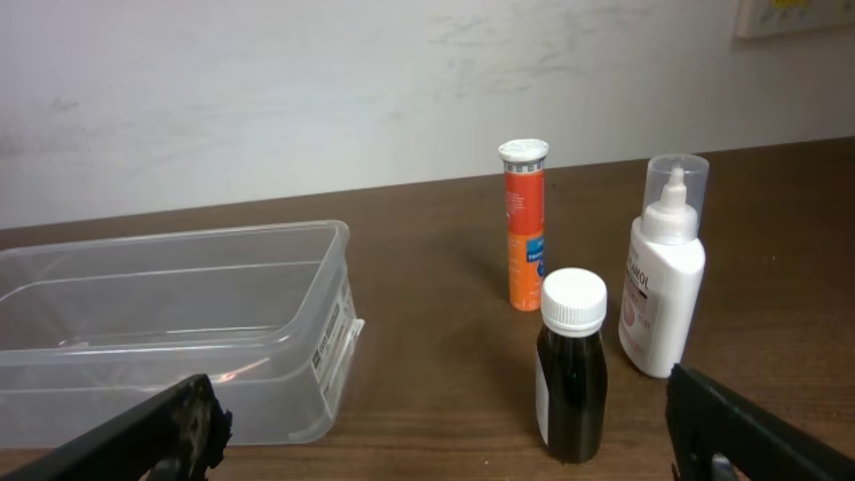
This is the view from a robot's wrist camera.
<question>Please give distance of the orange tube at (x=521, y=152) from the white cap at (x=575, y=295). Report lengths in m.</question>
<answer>0.125 metres</answer>
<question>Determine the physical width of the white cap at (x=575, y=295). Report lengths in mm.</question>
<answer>29 millimetres</answer>
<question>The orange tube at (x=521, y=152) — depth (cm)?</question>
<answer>29.4 centimetres</answer>
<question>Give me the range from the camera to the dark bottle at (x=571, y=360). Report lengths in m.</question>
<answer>0.210 metres</answer>
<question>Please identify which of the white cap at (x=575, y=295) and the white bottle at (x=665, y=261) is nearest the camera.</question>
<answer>the white cap</answer>
